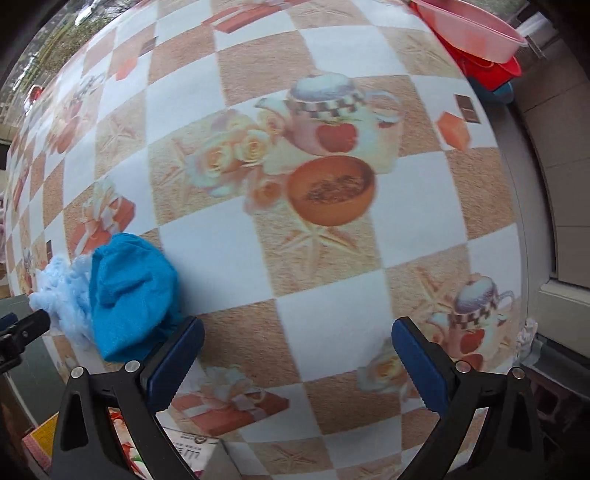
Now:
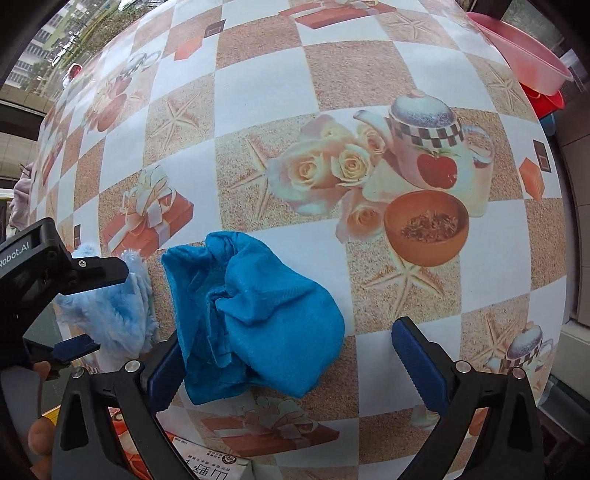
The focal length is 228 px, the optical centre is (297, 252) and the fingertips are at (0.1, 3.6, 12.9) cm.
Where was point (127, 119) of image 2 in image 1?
[81, 139]
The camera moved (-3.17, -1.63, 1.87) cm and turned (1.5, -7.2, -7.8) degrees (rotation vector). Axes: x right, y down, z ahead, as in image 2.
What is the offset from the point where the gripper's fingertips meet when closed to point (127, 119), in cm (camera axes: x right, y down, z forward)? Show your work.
Same point in image 1: (81, 139)
Lens distortion: too large to triangulate
Depth: about 16.0 cm
Right of the camera: about -18.0 cm
Down from the camera: about -14.2 cm
From the fingertips = (right, down, depth) - fingertips = (-18.0, -14.2, 16.0) - (0.1, 3.6, 12.9) = (-18.1, -17.8, 3.1) cm
Is that point where the fingertips would close? no
